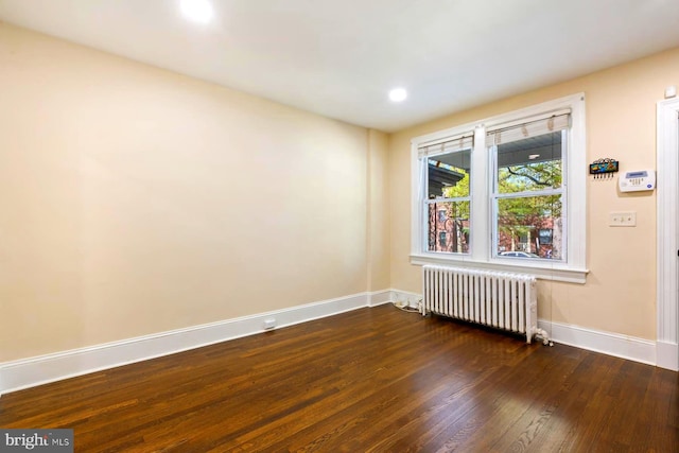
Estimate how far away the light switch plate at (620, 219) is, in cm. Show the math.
Edges: (608, 219), (636, 219)
Real size: about 25.2 cm
Size in pixels = 636 - 608 = 28 px
Focal length: about 300 px
Depth = focal length * real size / size in pixels = 300 * 25.2 / 28 = 270.0 cm
